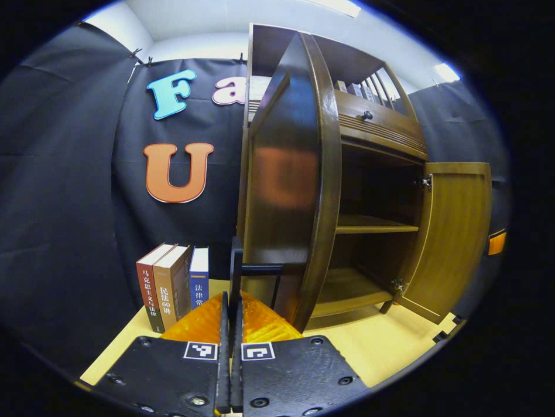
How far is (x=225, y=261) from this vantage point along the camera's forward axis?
29.79 inches

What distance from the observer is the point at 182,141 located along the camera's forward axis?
2.177 feet

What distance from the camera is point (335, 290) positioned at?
0.583m

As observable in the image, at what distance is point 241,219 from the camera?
34.4 centimetres

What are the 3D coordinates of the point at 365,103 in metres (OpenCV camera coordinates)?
(0.242, -0.293, 0.368)

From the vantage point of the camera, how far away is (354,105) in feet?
1.181

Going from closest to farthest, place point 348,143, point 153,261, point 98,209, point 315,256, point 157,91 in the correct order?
point 315,256
point 153,261
point 348,143
point 98,209
point 157,91

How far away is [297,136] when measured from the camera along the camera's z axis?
13.9 centimetres

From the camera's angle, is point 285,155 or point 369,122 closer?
point 285,155

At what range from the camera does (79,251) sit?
35.5 centimetres

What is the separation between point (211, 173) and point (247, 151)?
0.443 meters

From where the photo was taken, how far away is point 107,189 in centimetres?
50.0

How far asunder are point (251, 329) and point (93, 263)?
0.758 m

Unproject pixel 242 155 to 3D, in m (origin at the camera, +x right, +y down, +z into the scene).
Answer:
(-0.060, -0.109, 0.324)

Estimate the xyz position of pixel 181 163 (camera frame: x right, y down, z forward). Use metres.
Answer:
(-0.382, -0.215, 0.673)

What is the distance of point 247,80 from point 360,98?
0.919 feet

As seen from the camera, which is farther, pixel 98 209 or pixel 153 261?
pixel 98 209

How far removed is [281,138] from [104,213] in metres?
0.733

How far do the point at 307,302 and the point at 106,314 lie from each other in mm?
897

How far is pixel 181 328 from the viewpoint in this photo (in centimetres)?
6.9

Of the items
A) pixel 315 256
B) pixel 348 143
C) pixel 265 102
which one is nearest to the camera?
pixel 315 256

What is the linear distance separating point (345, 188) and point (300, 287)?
2.269 feet
